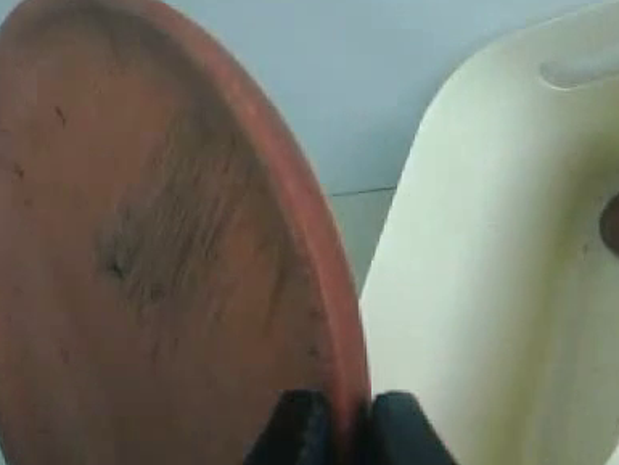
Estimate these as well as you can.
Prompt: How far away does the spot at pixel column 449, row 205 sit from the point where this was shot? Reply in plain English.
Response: 18.1 inches, roughly.

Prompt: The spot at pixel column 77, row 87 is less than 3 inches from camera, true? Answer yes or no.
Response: no

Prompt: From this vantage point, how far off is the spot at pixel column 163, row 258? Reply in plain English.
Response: It's 6.1 inches away.

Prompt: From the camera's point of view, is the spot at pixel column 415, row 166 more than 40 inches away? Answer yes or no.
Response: no

